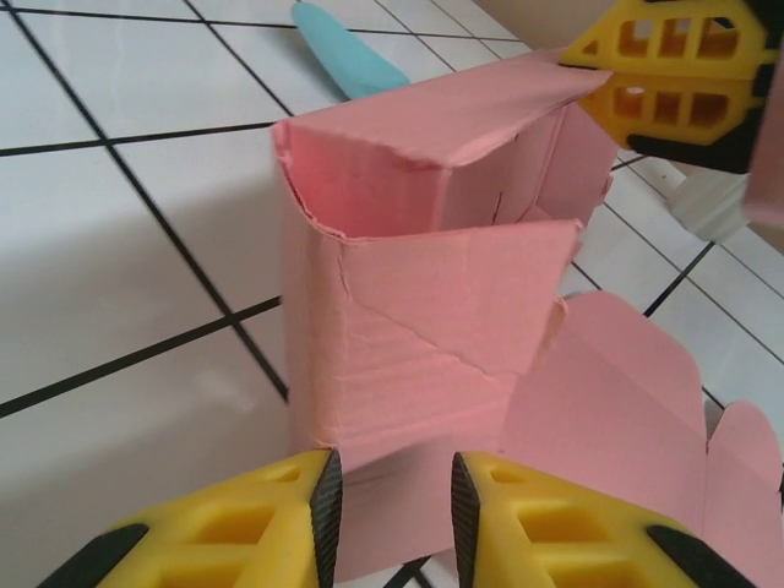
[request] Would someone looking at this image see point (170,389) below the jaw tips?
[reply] No.
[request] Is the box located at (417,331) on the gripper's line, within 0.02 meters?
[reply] No.
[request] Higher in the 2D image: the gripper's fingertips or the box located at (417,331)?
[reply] The box located at (417,331).
